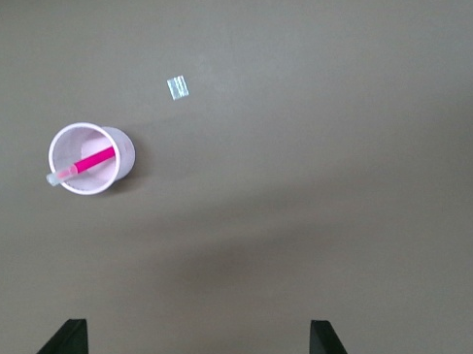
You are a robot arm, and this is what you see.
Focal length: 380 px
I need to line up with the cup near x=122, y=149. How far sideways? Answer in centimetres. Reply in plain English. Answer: Lining my fingers up with the cup near x=122, y=149 takes a sideways move of 12.7cm to the left.
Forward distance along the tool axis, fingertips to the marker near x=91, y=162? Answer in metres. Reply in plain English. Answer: The forward offset of the marker near x=91, y=162 from the gripper's fingertips along the approach axis is 0.349m.
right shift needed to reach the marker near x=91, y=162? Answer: no
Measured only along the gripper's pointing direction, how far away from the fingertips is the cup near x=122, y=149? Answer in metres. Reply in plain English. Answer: To be level with the cup near x=122, y=149, the gripper must still advance 0.351m.
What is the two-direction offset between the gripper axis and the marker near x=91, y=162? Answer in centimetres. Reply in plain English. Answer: The sideways and vertical offset from the gripper's axis to the marker near x=91, y=162 is 16.9cm to the left and 6.4cm up.
